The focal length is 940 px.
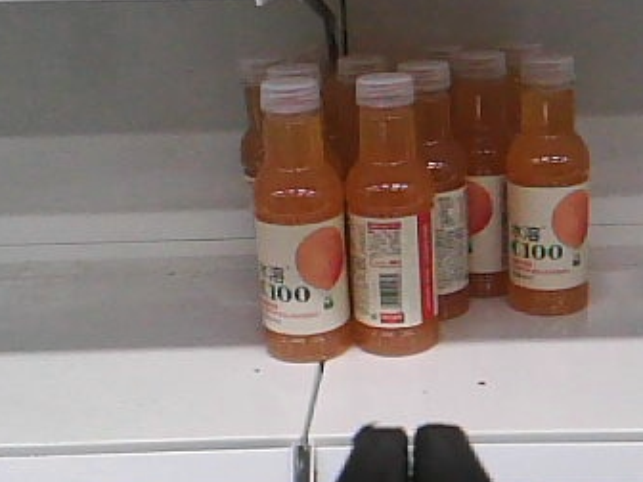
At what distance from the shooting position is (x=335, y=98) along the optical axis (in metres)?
0.69

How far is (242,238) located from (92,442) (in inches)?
13.20

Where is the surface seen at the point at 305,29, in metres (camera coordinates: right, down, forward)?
(-0.014, -0.187, 0.848)

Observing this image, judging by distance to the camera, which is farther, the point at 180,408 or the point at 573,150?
the point at 573,150

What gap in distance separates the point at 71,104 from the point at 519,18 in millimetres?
407

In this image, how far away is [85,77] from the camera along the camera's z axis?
87.3 cm

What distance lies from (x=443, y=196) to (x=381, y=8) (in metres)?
0.23

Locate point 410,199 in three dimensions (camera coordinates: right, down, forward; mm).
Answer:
(60, -28, 642)

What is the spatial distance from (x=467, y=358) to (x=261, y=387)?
0.479 ft

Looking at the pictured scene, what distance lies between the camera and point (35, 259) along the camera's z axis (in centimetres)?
92.5

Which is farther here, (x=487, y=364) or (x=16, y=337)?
(x=16, y=337)

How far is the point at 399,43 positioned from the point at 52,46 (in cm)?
30.5

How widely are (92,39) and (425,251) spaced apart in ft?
1.28

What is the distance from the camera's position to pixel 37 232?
0.92 m

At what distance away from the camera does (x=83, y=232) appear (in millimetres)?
915

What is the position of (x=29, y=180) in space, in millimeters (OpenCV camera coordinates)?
(-268, -55, 908)

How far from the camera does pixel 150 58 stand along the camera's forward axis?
863 millimetres

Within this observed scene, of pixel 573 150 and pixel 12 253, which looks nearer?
pixel 573 150

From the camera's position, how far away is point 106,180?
899mm

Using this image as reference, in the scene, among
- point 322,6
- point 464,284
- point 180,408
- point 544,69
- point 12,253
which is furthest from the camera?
point 12,253

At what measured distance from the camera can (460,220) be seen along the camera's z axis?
0.71 m

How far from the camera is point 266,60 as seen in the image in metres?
0.79

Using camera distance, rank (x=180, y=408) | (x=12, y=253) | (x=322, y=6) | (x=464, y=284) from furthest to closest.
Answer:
(x=12, y=253), (x=322, y=6), (x=464, y=284), (x=180, y=408)
